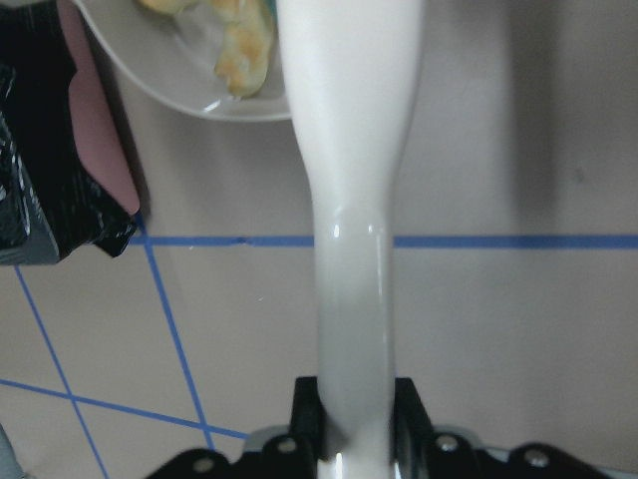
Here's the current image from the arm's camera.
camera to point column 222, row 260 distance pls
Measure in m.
0.430 m
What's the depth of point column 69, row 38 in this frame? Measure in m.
0.371 m
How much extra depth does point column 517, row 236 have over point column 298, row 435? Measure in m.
0.195 m
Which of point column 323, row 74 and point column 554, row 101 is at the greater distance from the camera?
Point column 554, row 101
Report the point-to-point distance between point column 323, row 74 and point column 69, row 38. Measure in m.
0.333 m
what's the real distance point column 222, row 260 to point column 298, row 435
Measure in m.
0.325 m
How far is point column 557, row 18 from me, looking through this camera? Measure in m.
0.257 m
